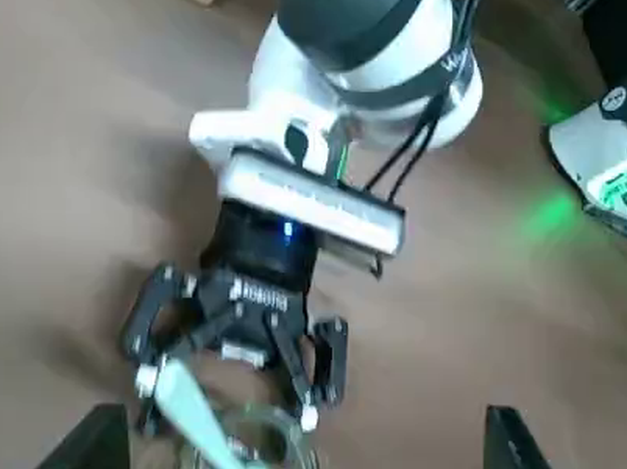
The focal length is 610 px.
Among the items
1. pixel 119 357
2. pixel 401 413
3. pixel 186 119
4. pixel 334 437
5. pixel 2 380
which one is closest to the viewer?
pixel 2 380

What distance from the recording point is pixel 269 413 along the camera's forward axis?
0.41 metres

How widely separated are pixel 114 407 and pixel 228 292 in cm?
24.1

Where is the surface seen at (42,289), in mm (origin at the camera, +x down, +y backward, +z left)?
(34, -388, 170)

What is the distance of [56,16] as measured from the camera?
0.51 metres

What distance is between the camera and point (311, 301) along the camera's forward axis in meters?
0.50

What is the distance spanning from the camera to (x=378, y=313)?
527 millimetres

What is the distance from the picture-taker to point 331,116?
40.1 centimetres

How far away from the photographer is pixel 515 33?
3.490 feet

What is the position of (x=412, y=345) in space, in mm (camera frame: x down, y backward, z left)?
(97, -529, -87)

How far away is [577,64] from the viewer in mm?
1158

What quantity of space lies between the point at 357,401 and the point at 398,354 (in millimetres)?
65

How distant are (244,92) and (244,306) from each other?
27.4 cm

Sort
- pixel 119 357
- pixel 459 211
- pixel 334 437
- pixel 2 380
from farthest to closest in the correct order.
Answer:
pixel 459 211 → pixel 334 437 → pixel 119 357 → pixel 2 380

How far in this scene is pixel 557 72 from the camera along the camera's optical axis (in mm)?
1074

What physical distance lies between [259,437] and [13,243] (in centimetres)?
20.1

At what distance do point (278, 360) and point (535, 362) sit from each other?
320 mm

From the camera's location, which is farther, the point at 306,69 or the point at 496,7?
the point at 496,7

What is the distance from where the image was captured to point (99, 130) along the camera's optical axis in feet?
1.56

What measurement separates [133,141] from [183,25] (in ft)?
0.55

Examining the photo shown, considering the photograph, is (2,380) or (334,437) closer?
(2,380)

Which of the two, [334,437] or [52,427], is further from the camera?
[334,437]

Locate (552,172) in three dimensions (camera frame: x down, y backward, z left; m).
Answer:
(-0.090, -0.852, -0.345)
